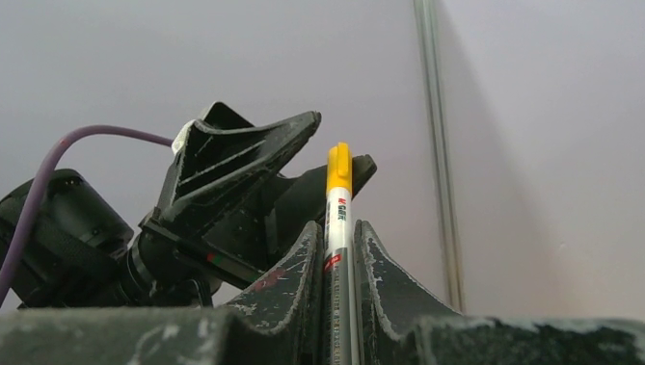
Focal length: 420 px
### Estimate depth: the spot at (228, 160). I need it in cm. No need to be exact.
Approx. 22 centimetres

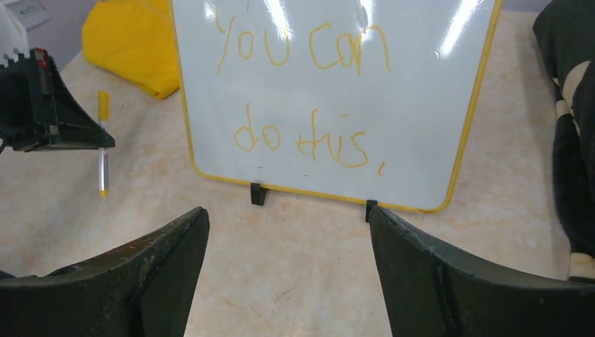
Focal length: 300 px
### Estimate depth: the spot at (571, 199). I need it in cm. No need to be exact.
Approx. 37 centimetres

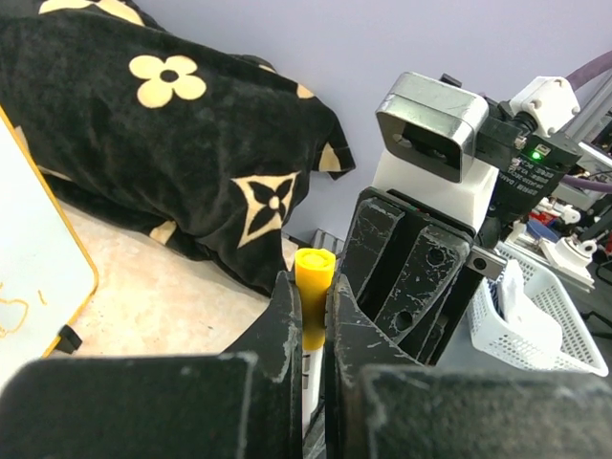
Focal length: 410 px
### Estimate depth: the spot at (205, 87). I need it in cm. No need to be exact.
Approx. 63 centimetres

